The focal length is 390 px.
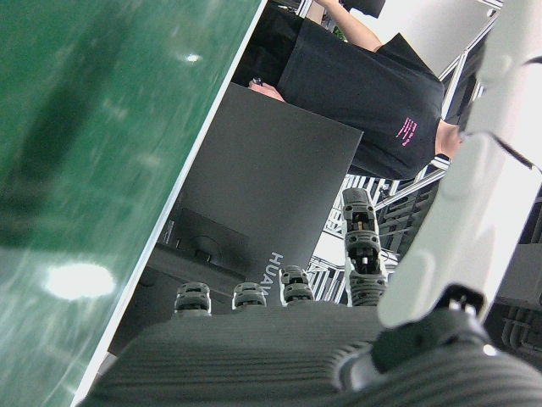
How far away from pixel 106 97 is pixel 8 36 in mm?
45

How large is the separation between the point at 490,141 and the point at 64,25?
0.092 m

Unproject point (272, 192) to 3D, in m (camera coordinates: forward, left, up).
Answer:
(0.587, 0.000, 0.020)

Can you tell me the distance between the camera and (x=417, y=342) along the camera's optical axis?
6.7 cm

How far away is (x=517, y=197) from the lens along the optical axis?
0.230ft

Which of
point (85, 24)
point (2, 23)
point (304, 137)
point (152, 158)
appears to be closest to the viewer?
point (2, 23)

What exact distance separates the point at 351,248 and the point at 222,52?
0.441 ft

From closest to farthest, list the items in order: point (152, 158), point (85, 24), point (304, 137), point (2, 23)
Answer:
1. point (2, 23)
2. point (85, 24)
3. point (152, 158)
4. point (304, 137)

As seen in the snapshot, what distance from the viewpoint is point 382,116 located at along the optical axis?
4.795 ft

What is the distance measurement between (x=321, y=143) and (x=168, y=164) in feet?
1.234

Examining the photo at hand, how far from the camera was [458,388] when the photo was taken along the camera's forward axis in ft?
0.188

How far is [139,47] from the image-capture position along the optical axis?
124mm

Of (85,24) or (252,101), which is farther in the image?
(252,101)

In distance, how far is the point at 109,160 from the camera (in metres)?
0.139

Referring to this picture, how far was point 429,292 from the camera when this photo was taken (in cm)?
6.9

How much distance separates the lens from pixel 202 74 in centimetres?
20.8

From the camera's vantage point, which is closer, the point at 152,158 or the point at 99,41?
the point at 99,41

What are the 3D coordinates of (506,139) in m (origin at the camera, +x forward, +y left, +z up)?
(0.072, -0.043, 0.012)

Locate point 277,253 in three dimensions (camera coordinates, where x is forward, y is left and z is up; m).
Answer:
(0.593, -0.008, -0.072)

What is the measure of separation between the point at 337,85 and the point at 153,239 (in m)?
1.287

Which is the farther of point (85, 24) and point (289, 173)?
point (289, 173)

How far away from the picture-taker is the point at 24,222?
104 mm

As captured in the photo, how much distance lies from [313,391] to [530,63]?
0.241ft
